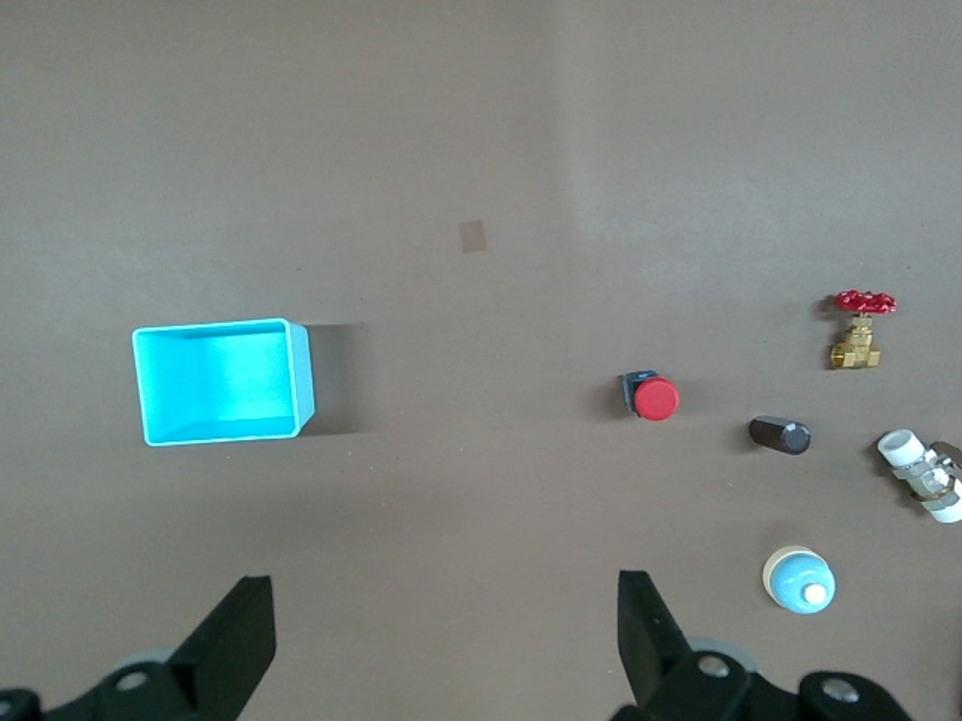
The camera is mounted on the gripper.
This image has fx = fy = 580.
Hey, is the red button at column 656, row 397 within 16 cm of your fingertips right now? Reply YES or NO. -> NO
